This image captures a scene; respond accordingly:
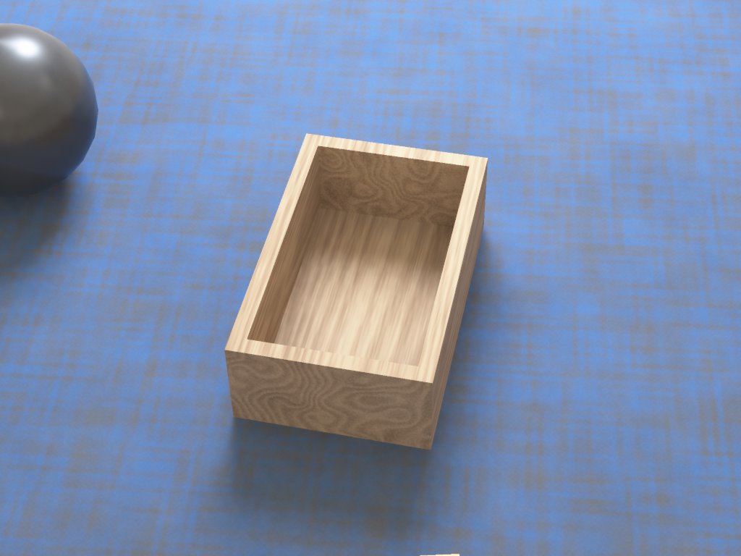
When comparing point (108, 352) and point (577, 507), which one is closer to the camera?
point (577, 507)

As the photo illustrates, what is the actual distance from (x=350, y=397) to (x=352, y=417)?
0.034 ft

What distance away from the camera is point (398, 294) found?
0.537m

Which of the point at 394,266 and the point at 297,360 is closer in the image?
the point at 297,360

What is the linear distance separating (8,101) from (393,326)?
0.534 ft

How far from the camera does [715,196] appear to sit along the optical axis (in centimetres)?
57.5

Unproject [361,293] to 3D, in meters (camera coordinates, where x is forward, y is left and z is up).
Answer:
(0.538, 0.003, -0.006)

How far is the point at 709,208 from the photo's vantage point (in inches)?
22.47

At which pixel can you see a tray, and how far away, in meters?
(360, 292), 0.538 meters

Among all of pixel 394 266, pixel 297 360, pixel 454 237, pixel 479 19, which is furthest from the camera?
pixel 479 19

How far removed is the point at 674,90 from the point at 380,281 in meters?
0.169

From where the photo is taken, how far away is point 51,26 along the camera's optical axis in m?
0.658

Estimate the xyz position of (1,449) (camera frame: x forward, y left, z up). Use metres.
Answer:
(0.494, 0.125, -0.058)

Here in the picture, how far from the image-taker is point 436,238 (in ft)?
1.827

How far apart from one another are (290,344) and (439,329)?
0.065m

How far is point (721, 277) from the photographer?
0.545 metres

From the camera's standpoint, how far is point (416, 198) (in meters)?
0.554

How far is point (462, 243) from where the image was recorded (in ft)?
1.671
